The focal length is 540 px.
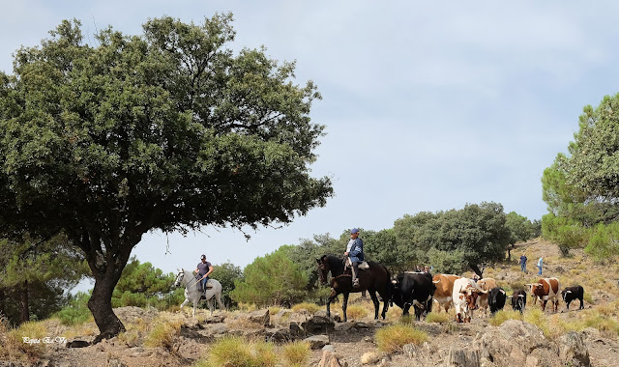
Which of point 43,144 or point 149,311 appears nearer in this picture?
point 43,144

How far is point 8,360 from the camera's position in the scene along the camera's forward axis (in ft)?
42.8

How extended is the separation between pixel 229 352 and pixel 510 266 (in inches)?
2721

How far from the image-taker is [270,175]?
16547 millimetres

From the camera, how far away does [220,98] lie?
18.1 m

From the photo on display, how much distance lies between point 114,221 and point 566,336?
1460 cm

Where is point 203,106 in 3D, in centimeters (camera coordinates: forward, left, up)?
(1762, 348, 253)

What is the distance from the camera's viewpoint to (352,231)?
1811cm

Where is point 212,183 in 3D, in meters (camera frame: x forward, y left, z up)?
(16.89, 3.06, 0.02)

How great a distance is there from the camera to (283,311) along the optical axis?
2445cm

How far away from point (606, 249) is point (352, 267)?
1968 centimetres

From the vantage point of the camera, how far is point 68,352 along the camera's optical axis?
14.8 m

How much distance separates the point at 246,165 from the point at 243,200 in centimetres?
131

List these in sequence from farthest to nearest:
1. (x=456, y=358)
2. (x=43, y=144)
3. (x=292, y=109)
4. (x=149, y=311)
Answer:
1. (x=149, y=311)
2. (x=292, y=109)
3. (x=43, y=144)
4. (x=456, y=358)

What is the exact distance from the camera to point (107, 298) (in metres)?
18.2

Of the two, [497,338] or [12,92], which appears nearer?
[497,338]

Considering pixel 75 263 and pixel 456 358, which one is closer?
pixel 456 358

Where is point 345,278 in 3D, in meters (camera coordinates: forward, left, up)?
(18.25, -1.23, -3.24)

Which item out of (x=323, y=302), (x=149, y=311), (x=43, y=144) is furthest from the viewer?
(x=323, y=302)

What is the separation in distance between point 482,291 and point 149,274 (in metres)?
25.3

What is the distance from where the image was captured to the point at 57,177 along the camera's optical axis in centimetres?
1450

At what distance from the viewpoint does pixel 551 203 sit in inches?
1898

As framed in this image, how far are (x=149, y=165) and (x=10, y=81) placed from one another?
259 inches
